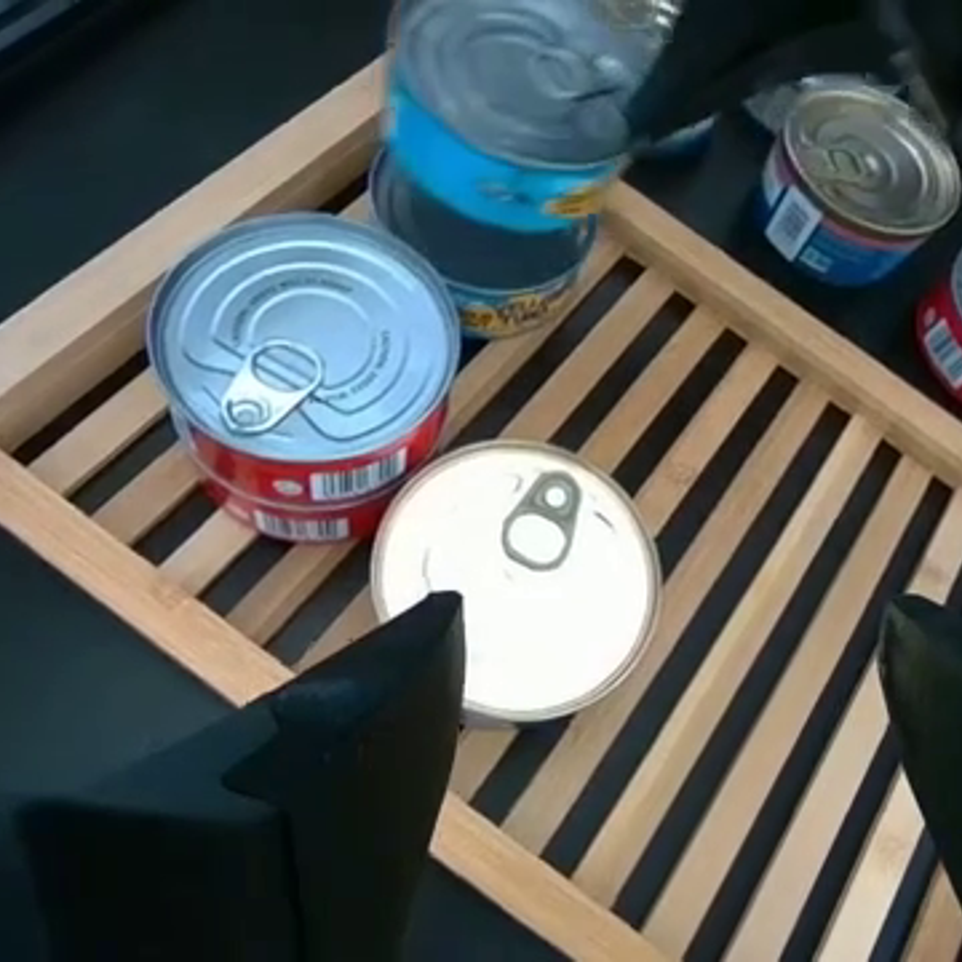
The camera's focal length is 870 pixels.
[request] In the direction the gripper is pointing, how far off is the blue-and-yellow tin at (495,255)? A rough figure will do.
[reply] 8 inches
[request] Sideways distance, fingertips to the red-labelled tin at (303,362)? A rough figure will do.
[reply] 4 inches left
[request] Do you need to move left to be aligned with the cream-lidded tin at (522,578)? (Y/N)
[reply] Y
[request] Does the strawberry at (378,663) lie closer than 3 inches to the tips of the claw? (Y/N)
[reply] Not in the image
